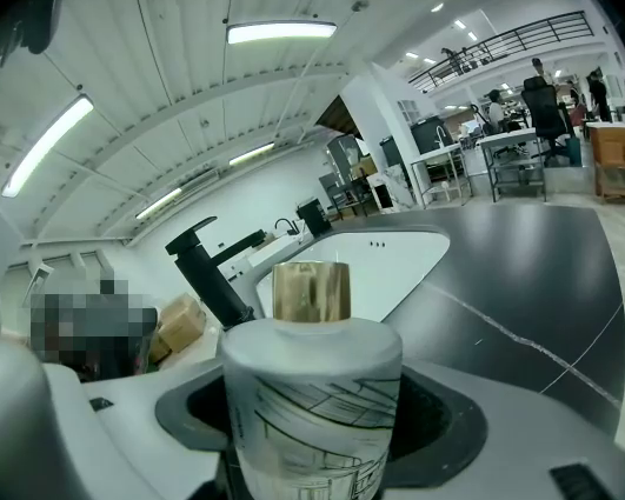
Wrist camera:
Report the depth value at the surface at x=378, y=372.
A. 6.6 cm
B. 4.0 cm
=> A
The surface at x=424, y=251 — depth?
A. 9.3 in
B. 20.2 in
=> A
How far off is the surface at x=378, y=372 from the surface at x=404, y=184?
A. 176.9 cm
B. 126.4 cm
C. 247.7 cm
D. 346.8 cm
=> D
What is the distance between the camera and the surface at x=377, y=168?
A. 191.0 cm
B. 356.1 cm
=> B
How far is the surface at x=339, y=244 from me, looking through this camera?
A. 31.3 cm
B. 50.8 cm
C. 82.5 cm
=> B
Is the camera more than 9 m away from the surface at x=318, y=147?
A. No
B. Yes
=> A
